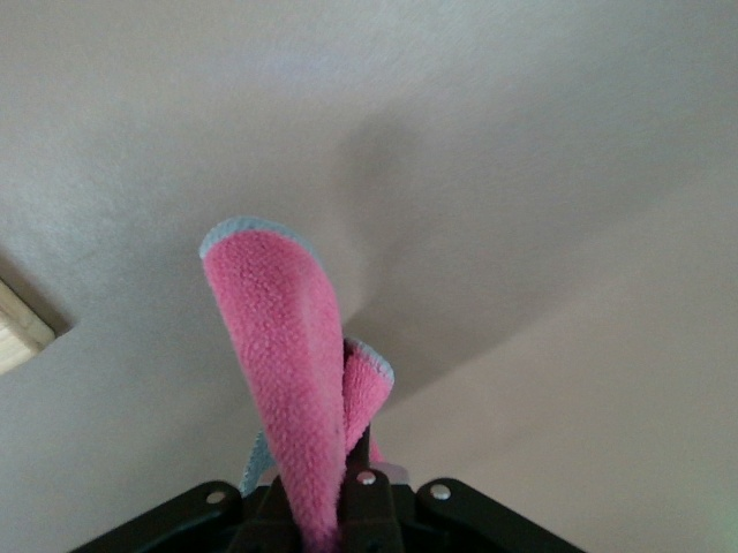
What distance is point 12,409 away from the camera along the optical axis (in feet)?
0.696

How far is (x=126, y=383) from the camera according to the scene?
0.210 meters

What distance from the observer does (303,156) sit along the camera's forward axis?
0.564ft

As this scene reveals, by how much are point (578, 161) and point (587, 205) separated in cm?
2.0

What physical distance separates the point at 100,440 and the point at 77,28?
18.7cm

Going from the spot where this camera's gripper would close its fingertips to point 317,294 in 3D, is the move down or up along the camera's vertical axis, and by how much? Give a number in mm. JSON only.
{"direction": "up", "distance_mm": 55}

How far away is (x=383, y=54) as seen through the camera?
0.160 meters

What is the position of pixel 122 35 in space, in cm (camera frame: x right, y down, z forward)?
(-8.5, -8.3, 15.1)

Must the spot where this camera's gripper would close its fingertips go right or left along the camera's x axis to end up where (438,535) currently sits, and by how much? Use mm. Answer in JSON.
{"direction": "right", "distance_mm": 27}

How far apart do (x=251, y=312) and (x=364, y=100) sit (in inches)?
3.76

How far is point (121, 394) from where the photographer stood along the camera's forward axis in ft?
0.697

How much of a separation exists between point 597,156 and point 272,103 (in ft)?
0.429

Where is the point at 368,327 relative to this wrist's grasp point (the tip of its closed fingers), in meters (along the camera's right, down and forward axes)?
(0.009, -0.037, 0.042)

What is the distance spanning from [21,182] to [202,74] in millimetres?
82

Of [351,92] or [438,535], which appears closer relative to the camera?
[438,535]

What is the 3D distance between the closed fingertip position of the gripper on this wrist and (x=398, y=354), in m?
0.060

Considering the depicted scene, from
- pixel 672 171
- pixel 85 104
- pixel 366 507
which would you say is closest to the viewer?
pixel 366 507

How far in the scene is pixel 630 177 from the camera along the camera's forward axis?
0.186m

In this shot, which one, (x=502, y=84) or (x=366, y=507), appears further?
(x=502, y=84)

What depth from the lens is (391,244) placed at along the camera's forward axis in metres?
0.190

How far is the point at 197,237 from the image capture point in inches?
7.13

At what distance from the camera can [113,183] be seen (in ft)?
0.560

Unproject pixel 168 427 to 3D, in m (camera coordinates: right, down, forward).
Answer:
(-0.102, 0.075, 0.223)

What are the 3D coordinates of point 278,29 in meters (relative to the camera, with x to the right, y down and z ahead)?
(-0.032, -0.087, 0.154)

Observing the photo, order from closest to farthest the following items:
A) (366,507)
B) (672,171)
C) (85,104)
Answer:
(366,507)
(85,104)
(672,171)

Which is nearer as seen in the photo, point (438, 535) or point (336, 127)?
point (438, 535)
